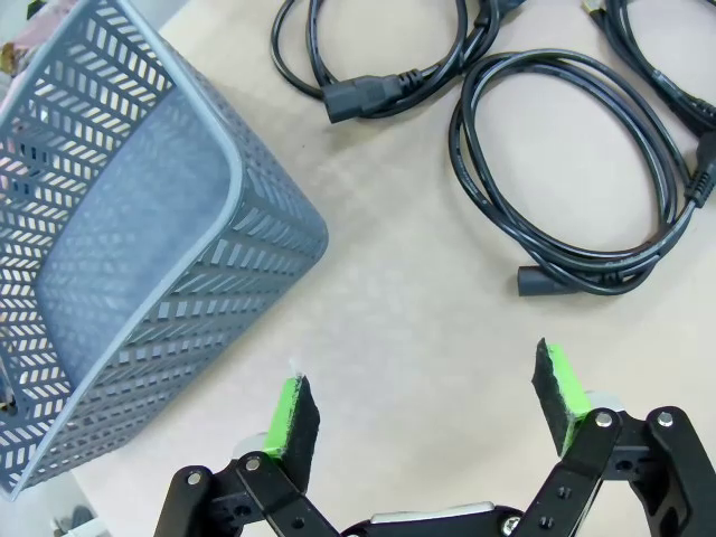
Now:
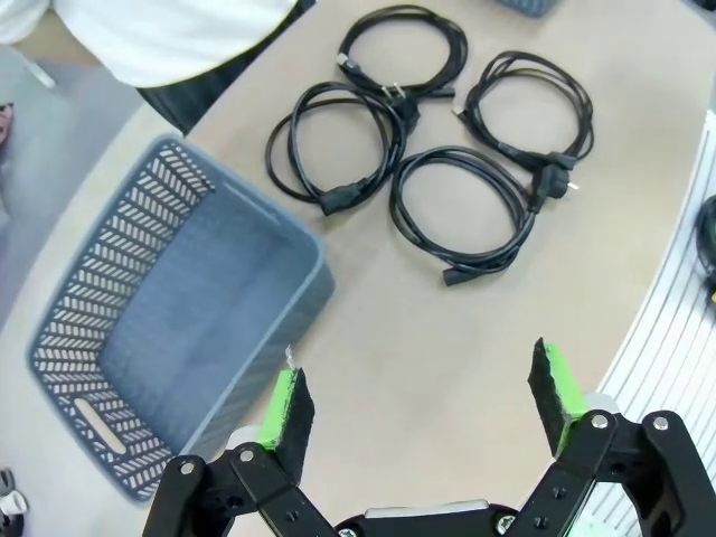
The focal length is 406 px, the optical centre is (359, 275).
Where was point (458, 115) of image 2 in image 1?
[590, 13]
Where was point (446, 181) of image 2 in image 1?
[557, 109]
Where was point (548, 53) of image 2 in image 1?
out of view
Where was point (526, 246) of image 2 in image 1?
[670, 258]
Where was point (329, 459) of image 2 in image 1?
hidden
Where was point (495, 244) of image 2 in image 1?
[618, 242]
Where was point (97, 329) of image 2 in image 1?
[29, 245]
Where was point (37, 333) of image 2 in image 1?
out of view
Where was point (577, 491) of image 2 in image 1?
on the gripper
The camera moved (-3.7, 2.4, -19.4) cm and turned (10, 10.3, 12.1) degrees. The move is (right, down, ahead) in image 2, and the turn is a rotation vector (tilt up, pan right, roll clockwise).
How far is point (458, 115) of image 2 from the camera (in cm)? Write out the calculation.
In image 1: (590, 13)
Lens distortion: too large to triangulate
Depth: about 46.1 cm
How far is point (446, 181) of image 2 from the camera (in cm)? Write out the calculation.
In image 1: (557, 109)
Lens distortion: too large to triangulate
Depth: about 44.8 cm
